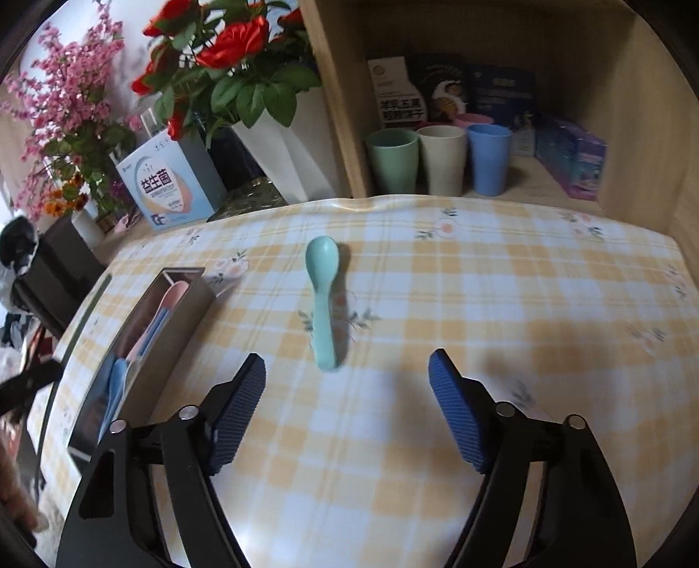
Is the spot at (x=295, y=277) or is the spot at (x=506, y=312) the farther one from the camera? -> the spot at (x=295, y=277)
Which one's nearer, the spot at (x=555, y=369) or the spot at (x=422, y=309)? -> the spot at (x=555, y=369)
Let me know the depth of the spot at (x=537, y=240). -> approximately 24.5cm
